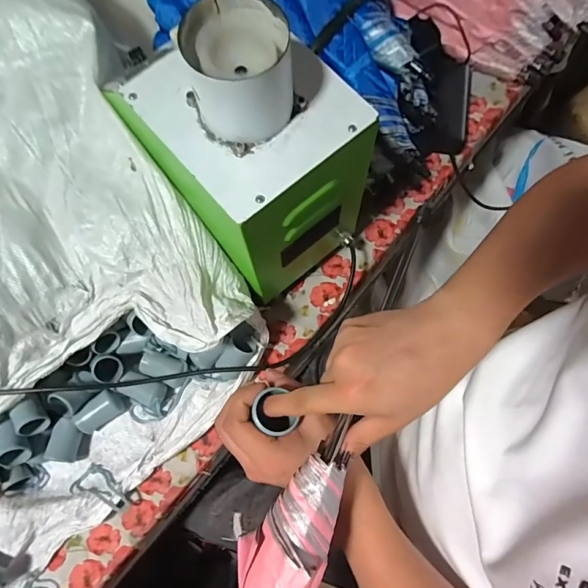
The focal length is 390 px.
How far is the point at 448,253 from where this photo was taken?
1.000 meters

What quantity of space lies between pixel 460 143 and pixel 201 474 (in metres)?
0.619

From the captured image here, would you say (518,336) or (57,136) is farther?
(57,136)

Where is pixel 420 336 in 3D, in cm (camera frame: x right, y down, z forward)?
(8.8, 3.2, 26.7)

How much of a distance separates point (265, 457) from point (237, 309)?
20.4cm

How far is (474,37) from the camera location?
691mm

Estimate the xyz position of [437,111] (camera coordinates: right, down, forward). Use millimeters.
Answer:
(211, -257, 618)

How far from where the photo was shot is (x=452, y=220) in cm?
95.3

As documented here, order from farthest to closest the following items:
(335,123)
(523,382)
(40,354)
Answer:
(40,354) > (335,123) > (523,382)

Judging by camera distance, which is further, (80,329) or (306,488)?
(80,329)

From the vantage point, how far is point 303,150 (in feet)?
1.262

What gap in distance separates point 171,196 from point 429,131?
390 millimetres

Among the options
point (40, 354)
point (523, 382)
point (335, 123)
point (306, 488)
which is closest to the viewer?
point (306, 488)

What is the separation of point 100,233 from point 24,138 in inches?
5.85

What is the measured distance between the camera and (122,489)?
18.39 inches

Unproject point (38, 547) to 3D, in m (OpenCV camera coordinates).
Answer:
(-0.329, 0.329, 0.452)

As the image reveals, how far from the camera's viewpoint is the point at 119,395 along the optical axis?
0.518 m

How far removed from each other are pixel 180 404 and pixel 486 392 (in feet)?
1.262

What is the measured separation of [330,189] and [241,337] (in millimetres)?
217

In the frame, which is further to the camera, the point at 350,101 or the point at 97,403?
the point at 97,403

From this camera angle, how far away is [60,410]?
490mm

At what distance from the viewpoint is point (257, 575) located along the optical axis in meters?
0.235

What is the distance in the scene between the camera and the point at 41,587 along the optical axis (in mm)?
438
